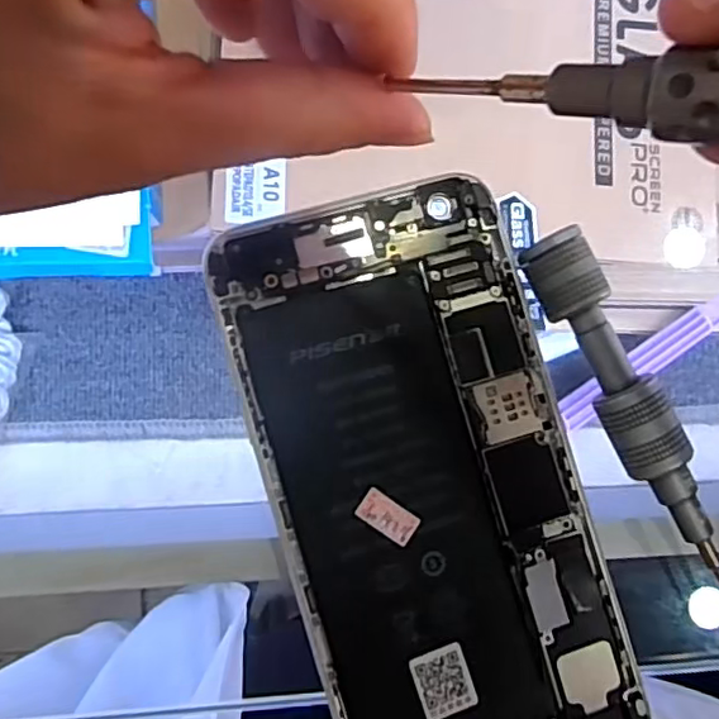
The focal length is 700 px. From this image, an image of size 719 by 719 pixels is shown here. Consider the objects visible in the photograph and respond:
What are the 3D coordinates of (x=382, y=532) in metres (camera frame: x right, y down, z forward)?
(0.006, 0.043, 0.174)

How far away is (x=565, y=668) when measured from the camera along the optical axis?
17.6cm

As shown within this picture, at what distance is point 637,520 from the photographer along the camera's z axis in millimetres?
194

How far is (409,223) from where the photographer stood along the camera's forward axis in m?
0.184

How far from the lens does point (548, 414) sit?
0.600ft

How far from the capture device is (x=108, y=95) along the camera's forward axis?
0.098m

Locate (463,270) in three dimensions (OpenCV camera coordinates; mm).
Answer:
(28, -23, 184)

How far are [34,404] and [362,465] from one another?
0.327m

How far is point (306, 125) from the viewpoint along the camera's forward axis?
116mm

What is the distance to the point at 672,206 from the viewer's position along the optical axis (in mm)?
389

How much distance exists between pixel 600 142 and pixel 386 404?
28.4 cm

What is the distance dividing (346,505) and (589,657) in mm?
75

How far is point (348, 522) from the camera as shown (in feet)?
0.567

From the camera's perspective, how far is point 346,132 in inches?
4.71

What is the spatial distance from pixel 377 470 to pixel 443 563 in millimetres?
29

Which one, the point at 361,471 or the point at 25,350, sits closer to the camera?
the point at 361,471

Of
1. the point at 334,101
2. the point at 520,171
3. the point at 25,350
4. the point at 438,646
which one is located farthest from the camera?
the point at 25,350

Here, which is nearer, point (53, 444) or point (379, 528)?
point (379, 528)

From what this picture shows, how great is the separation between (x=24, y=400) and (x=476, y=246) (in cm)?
34.5

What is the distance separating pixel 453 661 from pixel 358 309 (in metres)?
0.092

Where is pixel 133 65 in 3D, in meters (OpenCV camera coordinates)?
(-0.031, -0.040, 0.100)

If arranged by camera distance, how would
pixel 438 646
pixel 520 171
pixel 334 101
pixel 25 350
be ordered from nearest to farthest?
pixel 334 101 < pixel 438 646 < pixel 520 171 < pixel 25 350

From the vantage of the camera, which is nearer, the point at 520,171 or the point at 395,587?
the point at 395,587
